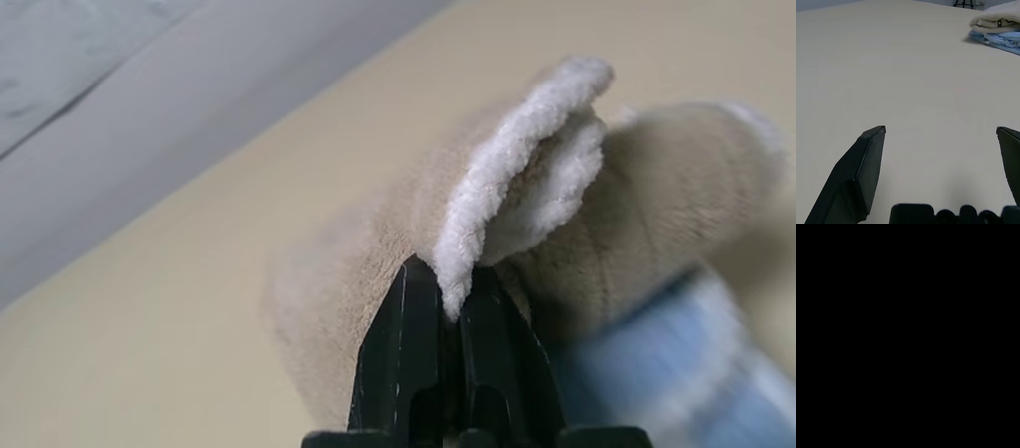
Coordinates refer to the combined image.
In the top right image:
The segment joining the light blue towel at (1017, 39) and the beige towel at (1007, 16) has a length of 0.052 m.
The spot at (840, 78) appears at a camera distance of 0.361 m.
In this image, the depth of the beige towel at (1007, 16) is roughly 0.384 m.
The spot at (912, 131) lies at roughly 0.242 m from the camera.
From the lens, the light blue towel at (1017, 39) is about 0.378 m away.
